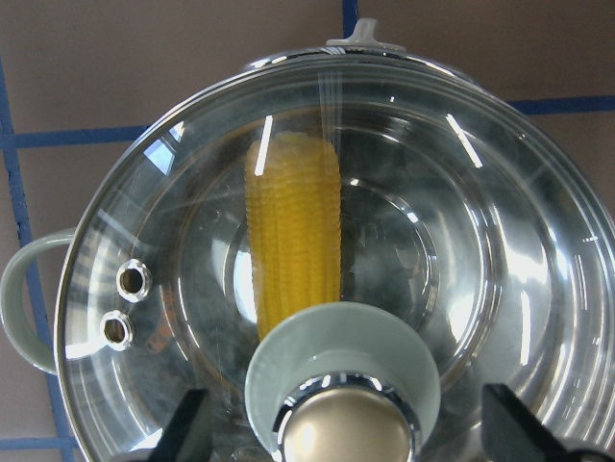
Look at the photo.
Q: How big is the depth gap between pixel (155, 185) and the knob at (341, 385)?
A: 5.1 centimetres
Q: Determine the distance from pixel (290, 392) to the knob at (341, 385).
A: 1.8 centimetres
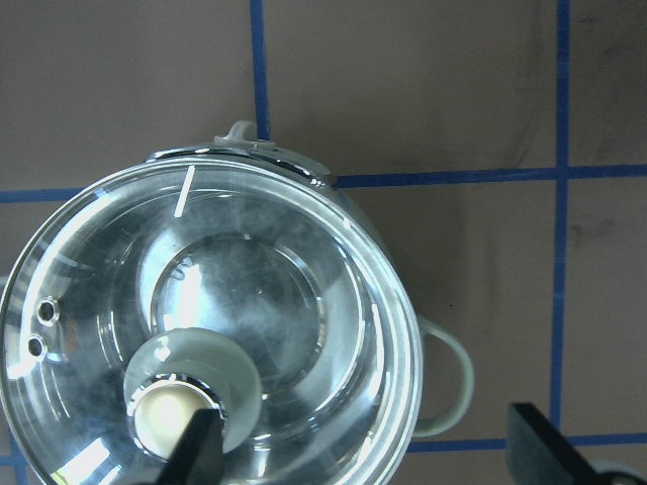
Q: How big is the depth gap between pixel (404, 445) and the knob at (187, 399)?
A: 5.9 centimetres
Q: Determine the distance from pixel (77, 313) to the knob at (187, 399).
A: 12.0 centimetres
